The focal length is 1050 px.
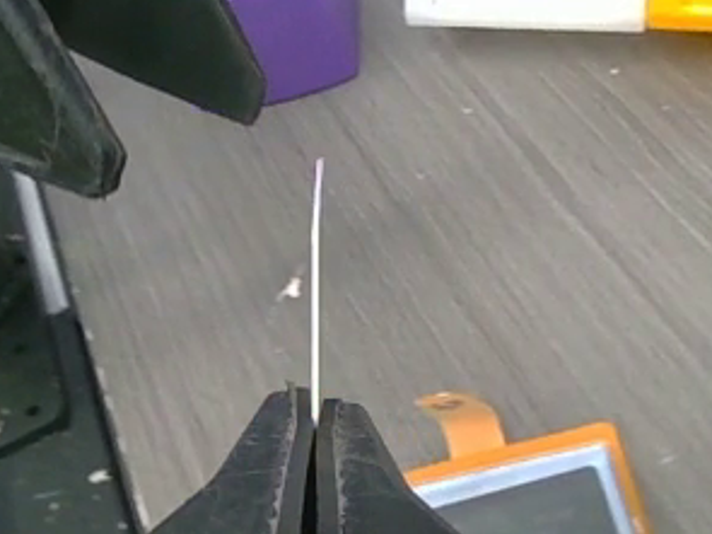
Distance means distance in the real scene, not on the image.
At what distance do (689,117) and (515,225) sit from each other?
0.313ft

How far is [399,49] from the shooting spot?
567 mm

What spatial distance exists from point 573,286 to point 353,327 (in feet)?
0.316

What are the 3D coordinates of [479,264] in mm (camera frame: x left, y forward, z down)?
(-54, 463, -1)

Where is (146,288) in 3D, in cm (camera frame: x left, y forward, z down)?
(10.4, 51.3, 1.1)

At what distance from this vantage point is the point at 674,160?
1.537ft

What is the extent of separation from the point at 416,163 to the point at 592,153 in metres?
0.084

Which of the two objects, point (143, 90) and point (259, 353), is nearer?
point (259, 353)

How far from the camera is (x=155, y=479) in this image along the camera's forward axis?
442 millimetres

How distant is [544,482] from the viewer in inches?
14.83

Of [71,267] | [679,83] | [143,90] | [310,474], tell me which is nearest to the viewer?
[310,474]

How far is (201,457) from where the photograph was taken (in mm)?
442

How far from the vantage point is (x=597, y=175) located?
1.561 ft

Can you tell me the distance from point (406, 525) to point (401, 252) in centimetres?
38.9

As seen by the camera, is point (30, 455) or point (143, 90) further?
point (143, 90)

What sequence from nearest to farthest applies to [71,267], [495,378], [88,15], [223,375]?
[88,15] < [495,378] < [223,375] < [71,267]

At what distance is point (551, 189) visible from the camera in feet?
1.571

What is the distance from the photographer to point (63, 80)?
206 mm

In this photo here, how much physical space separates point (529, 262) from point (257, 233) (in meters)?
0.138

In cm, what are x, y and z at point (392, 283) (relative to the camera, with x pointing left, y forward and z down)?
(-1.6, 47.0, 0.8)

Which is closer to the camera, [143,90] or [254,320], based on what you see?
[254,320]

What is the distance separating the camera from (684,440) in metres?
0.387

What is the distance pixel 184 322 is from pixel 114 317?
0.130 feet
